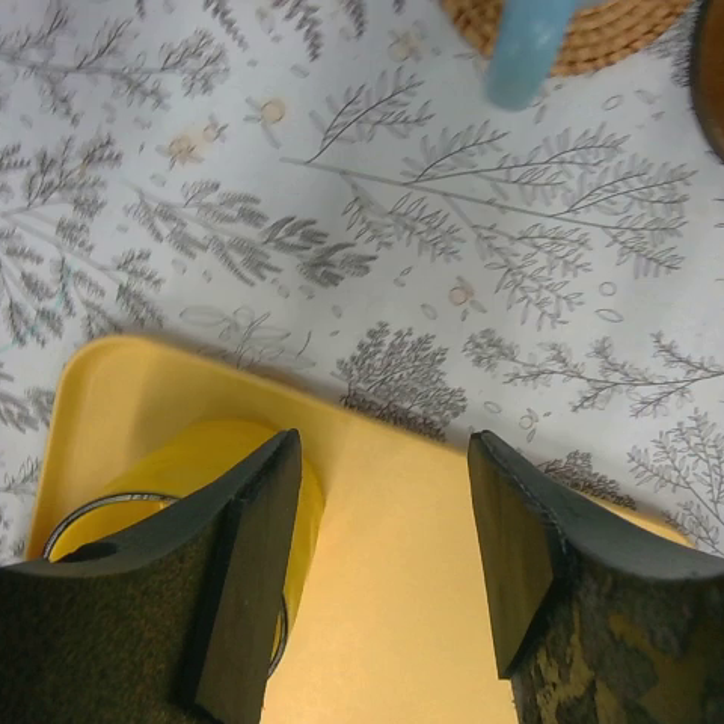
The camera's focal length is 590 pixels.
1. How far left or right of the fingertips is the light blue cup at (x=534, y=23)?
For the light blue cup at (x=534, y=23): 3.4 centimetres to the right.
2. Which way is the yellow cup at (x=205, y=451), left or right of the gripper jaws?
The answer is left.
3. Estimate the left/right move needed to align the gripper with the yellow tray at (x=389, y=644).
Maybe 0.2 centimetres to the right.
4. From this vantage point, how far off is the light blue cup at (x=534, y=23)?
I'd estimate 13.2 centimetres.
